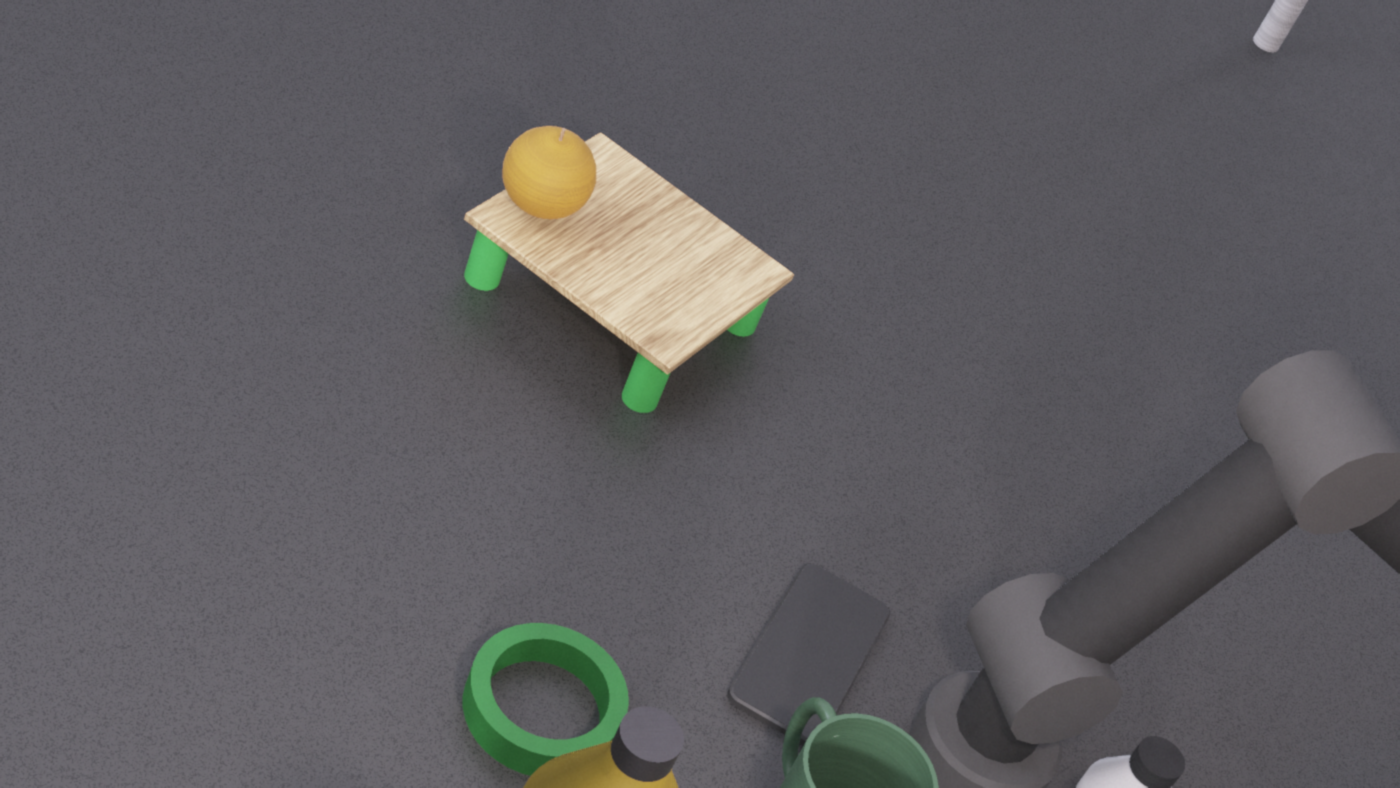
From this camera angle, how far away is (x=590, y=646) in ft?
4.422

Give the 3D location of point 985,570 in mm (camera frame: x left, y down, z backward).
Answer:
(-206, 128, -1534)

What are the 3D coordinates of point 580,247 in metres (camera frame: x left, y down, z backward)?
(0.087, -0.107, -1.554)

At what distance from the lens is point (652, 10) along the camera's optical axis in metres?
1.897

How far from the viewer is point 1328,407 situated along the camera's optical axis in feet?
3.957

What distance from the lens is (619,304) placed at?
1523mm

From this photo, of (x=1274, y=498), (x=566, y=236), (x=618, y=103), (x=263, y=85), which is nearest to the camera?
(x=1274, y=498)

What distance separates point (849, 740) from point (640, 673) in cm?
16.7

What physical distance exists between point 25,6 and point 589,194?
0.482 m

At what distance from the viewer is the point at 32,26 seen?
163.6cm

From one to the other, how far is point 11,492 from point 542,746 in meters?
0.371

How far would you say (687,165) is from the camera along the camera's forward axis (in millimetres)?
1758

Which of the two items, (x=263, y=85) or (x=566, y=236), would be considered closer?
(x=566, y=236)

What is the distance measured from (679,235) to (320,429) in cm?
32.2

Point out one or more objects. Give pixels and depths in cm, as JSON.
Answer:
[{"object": "mug", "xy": [852, 752], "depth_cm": 128.2}]

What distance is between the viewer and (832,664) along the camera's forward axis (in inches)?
55.84

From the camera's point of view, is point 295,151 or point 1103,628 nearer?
point 1103,628

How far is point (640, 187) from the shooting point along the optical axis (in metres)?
1.622
